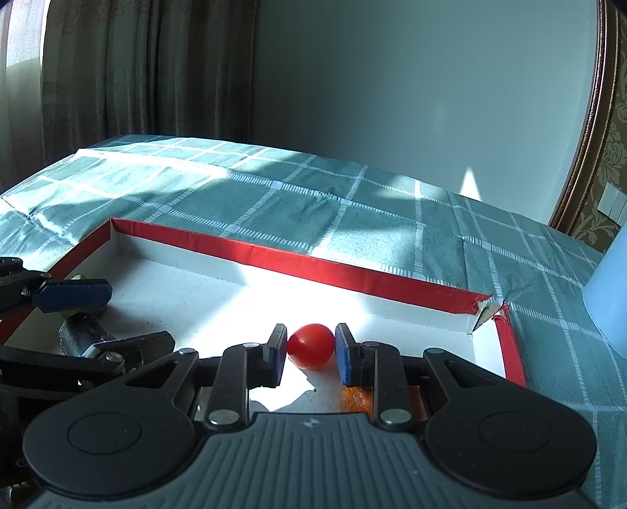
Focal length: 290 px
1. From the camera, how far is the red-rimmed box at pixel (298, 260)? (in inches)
I'd estimate 7.8 in.
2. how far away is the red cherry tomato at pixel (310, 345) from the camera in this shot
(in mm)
About 133 mm.
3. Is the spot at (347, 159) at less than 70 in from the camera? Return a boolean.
True
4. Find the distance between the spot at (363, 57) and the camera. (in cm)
It's 79.3 cm away.
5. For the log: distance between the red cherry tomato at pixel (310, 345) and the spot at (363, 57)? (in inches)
I get 39.1 in.
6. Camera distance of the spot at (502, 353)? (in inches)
The spot at (502, 353) sits about 6.1 in away.
